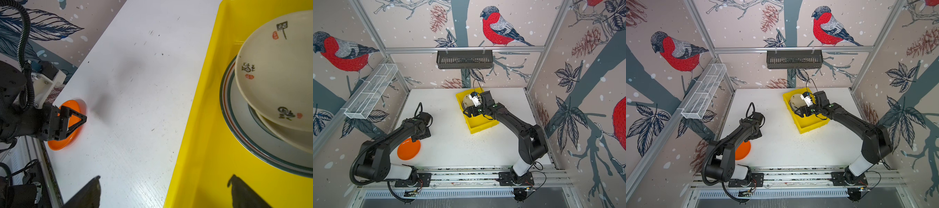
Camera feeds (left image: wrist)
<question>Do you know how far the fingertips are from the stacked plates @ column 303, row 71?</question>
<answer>0.219 m</answer>
